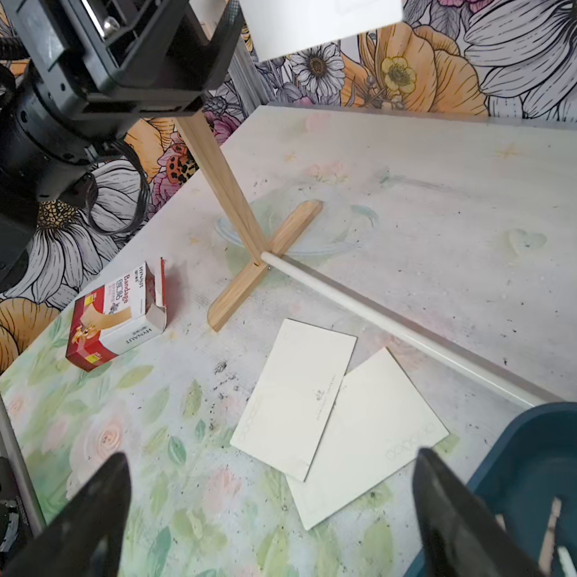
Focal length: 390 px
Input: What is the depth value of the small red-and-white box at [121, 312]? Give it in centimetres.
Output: 54
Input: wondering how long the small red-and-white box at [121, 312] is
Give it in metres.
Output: 0.15
